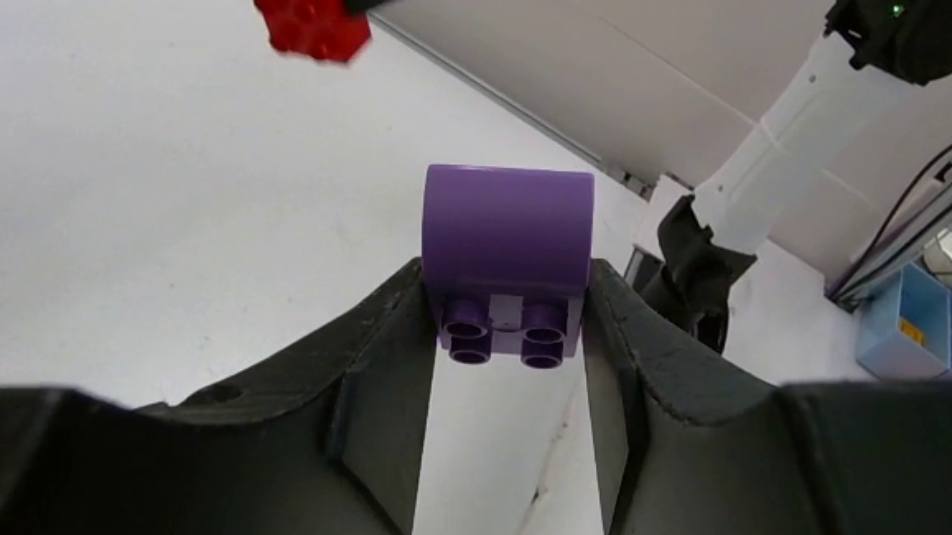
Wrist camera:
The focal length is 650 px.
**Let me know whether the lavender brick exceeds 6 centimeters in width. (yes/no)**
No.

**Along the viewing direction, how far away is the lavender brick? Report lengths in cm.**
Approximately 12.0 centimeters.

